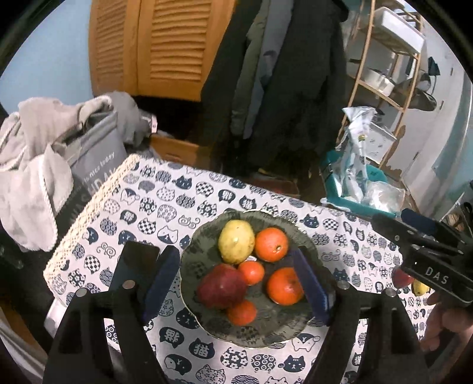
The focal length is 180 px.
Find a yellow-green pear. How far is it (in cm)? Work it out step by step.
Pixel: (236, 241)
Edges: (236, 219), (236, 264)
Size in pixels = 264 - 219 = 45 px
Real size ≈ 7.7 cm
Distance from the camera = focal length · real size / size in pixels = 180 · 7.7 / 45 = 30.8 cm
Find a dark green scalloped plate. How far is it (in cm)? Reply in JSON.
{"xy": [204, 319], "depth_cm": 23.3}
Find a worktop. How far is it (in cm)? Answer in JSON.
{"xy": [153, 207], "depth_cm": 36.7}
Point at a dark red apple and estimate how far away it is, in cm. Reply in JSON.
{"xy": [222, 286], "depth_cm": 22.9}
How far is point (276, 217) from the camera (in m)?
0.35
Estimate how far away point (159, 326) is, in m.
0.22
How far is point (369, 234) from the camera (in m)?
0.39
